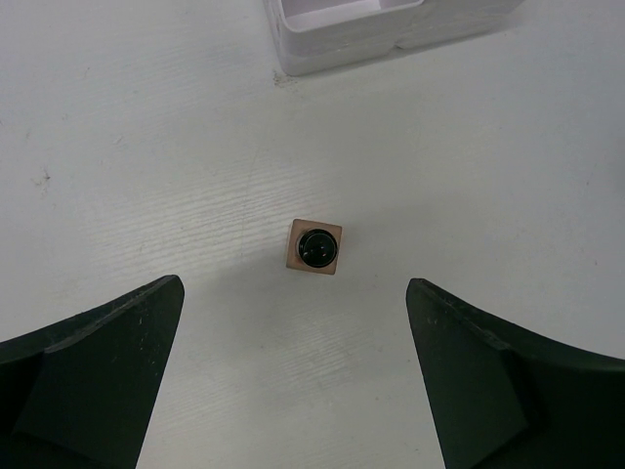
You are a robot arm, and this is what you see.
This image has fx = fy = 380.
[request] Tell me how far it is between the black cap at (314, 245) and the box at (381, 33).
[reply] around 164 millimetres
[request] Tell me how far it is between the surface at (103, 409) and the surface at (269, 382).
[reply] around 218 millimetres
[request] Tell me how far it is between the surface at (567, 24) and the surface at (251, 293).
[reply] around 348 millimetres
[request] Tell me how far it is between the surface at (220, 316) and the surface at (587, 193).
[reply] around 323 millimetres
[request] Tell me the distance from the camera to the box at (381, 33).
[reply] around 264 millimetres
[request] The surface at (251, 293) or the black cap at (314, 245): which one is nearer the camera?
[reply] the black cap at (314, 245)
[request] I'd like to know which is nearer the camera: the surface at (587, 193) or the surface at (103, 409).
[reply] the surface at (103, 409)
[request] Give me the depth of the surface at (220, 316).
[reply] around 295 millimetres
